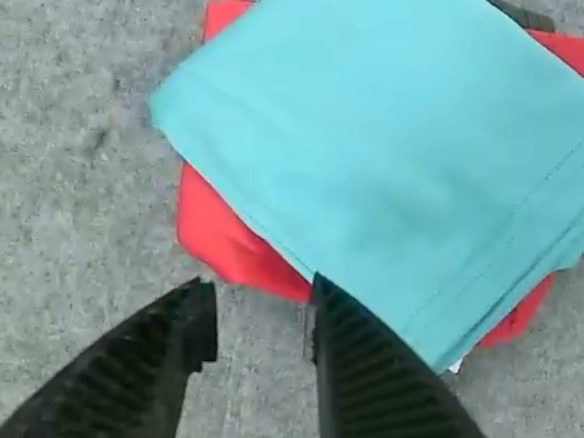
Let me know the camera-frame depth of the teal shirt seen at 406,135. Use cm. Approx. 24.3cm.
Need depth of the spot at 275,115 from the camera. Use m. Approx. 0.237m.
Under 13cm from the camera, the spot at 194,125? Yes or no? No.
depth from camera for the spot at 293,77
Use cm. Approx. 24.5cm.
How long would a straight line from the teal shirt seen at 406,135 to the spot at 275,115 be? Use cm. Approx. 5.4cm.
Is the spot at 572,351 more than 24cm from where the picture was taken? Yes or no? Yes.
